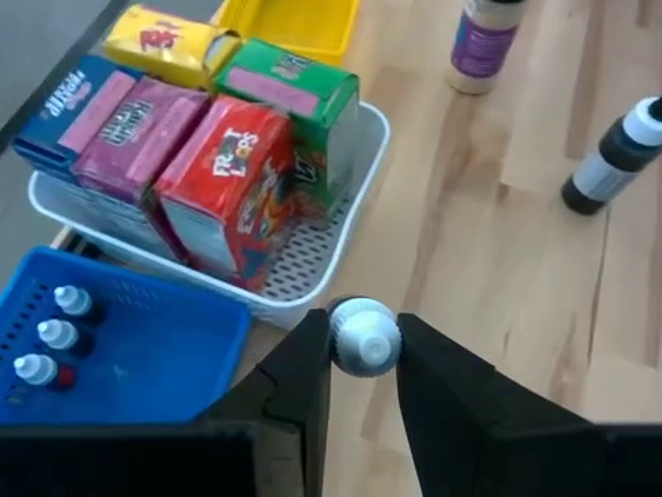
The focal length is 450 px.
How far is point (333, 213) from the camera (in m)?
0.33
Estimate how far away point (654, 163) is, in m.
0.37
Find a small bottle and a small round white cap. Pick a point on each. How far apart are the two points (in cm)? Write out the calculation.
Small bottle: pixel (635, 142), depth ≈ 27.8 cm
Small round white cap: pixel (36, 367), depth ≈ 26.3 cm
Gap across the image ≈ 39.2 cm
Depth gap = 27.8 - 26.3 = 1.5 cm
Total distance = √(gap across the image² + depth gap²) = √(39.2² + 1.5²) = 39.2 cm
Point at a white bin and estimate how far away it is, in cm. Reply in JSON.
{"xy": [304, 271], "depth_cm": 32.8}
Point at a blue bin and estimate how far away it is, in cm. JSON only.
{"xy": [156, 373], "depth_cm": 29.9}
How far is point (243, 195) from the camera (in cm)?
22.0
